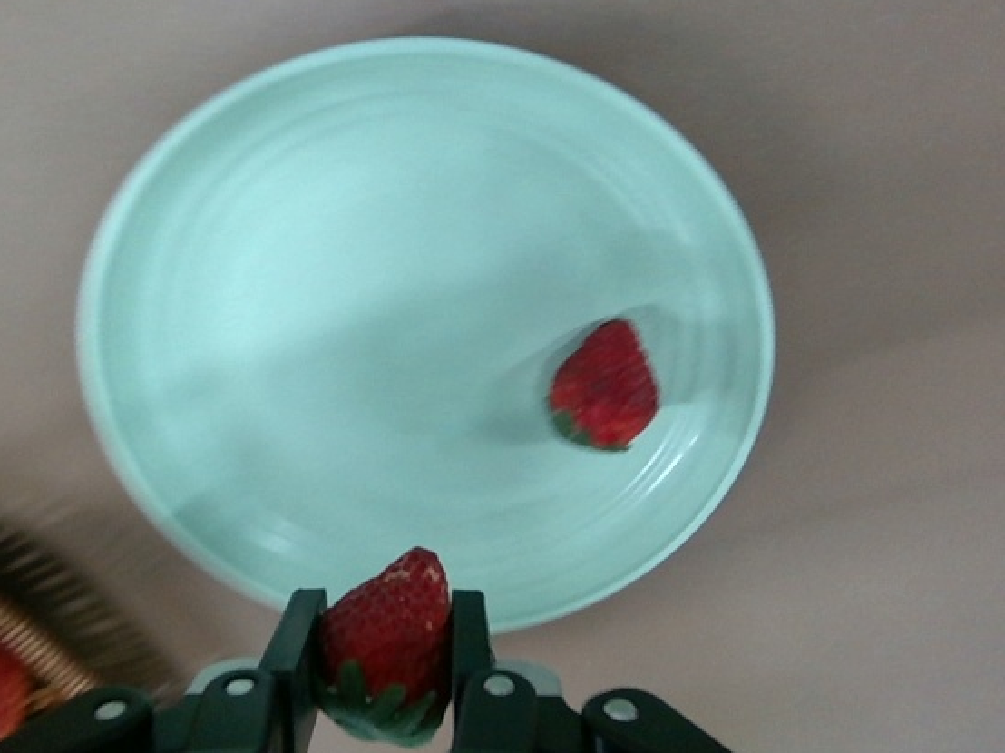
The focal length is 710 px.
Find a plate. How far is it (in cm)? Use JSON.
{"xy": [345, 276], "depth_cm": 21.1}
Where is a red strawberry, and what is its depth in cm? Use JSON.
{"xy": [603, 392], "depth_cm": 20.3}
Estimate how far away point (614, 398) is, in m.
0.203
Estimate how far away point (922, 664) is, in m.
0.298
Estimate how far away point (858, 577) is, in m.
0.274
